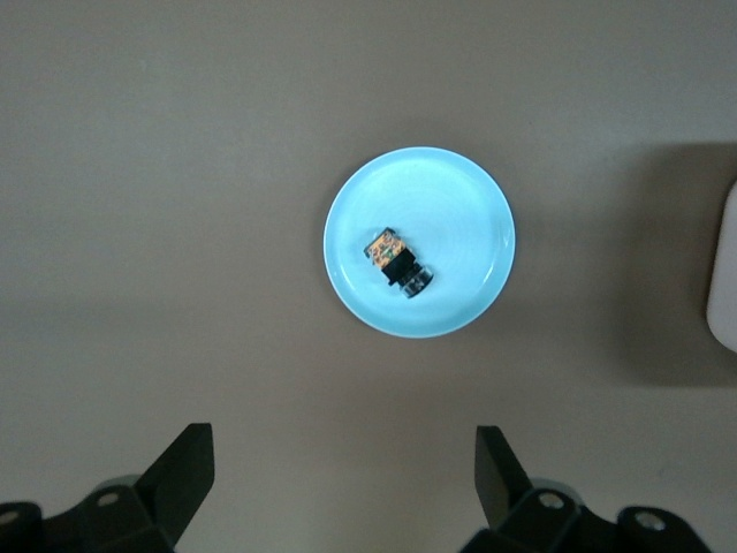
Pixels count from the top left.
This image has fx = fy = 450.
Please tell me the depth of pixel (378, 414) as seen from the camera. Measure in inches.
19.4
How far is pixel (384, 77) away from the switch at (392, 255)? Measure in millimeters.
167
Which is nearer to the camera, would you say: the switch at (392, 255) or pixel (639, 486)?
switch at (392, 255)
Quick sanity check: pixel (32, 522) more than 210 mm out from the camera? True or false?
false
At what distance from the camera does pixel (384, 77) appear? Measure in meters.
0.418
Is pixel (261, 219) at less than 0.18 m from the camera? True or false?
false
